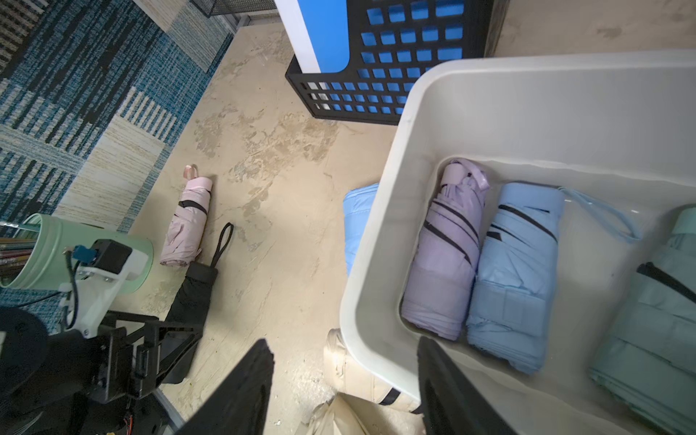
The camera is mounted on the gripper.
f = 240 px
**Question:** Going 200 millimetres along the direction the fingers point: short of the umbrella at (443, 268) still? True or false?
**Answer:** False.

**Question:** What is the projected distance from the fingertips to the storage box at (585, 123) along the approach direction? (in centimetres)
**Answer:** 13.7 centimetres along the approach axis.

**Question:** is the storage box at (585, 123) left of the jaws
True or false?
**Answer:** False.

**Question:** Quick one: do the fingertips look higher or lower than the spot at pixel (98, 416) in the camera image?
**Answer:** The fingertips are higher in the camera image.

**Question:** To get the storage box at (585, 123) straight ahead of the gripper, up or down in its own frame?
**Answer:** Go up.

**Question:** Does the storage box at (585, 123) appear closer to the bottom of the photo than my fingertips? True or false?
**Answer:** False.

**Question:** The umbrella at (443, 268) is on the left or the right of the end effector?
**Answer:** Going by the photo, right.

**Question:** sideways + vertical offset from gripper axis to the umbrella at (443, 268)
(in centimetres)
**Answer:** Move the gripper 9.1 centimetres right and 5.4 centimetres down.

